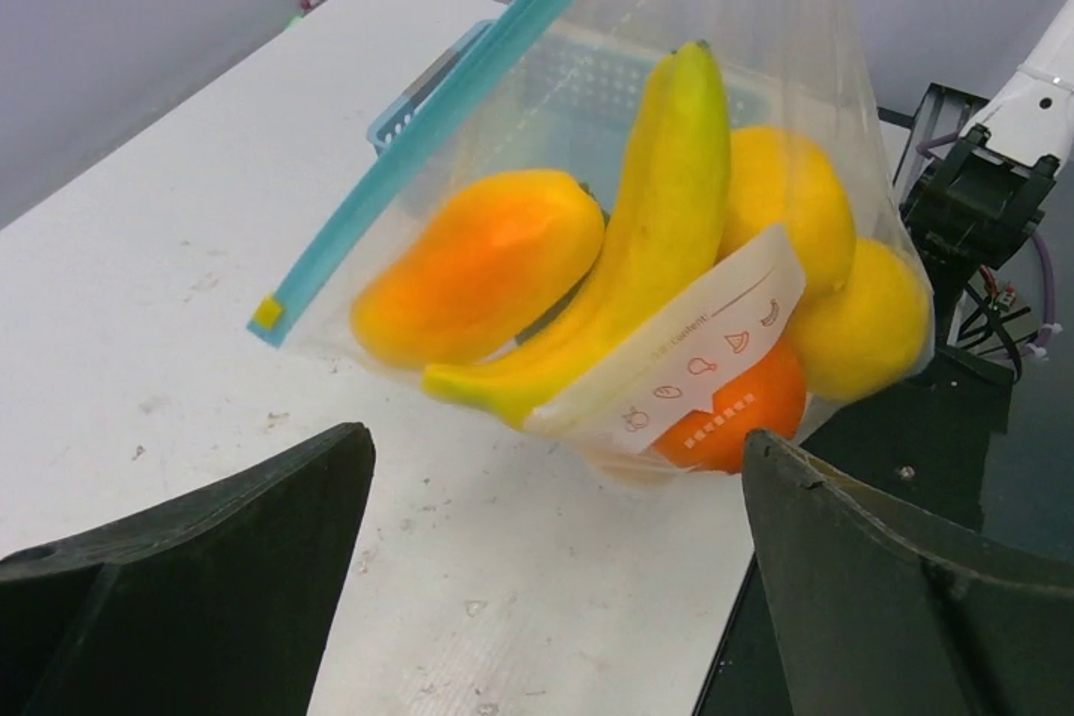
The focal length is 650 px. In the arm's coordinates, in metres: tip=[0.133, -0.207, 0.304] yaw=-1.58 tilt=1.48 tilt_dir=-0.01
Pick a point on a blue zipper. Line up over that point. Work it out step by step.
Blue zipper: pixel (409, 155)
Going straight down, the gripper lands at: (551, 665)
Error right in the picture: about -0.054 m
Error up in the picture: about 0.116 m
Picture right, in the arm's axes = (cos(yaw), sin(yaw)) = (cos(-1.58), sin(-1.58)) = (-0.009, -1.000)
Picture up, in the arm's axes = (-sin(yaw), cos(yaw)) = (1.000, -0.009)
Move = error right * picture right + error up * picture up = -0.054 * (-0.009, -1.000) + 0.116 * (1.000, -0.009) = (0.116, 0.053) m
Target = tip + move = (0.133, -0.207) + (0.116, 0.053) = (0.249, -0.154) m
Length of the move = sqrt(0.116^2 + 0.053^2) = 0.128 m
Lined up to begin with (within 0.02 m)? 0.128 >= 0.02, so no
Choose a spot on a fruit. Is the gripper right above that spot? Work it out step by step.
Fruit: pixel (667, 207)
Going straight down, the gripper lands at: (551, 665)
Error right in the picture: about 0.037 m
Error up in the picture: about 0.107 m
Picture right, in the arm's axes = (cos(yaw), sin(yaw)) = (cos(-1.58), sin(-1.58)) = (-0.009, -1.000)
Picture up, in the arm's axes = (-sin(yaw), cos(yaw)) = (1.000, -0.009)
Move = error right * picture right + error up * picture up = 0.037 * (-0.009, -1.000) + 0.107 * (1.000, -0.009) = (0.107, -0.038) m
Target = tip + move = (0.133, -0.207) + (0.107, -0.038) = (0.240, -0.245) m
Length of the move = sqrt(0.107^2 + (-0.038)^2) = 0.114 m
Lined up (within 0.02 m)? 0.114 >= 0.02, so no
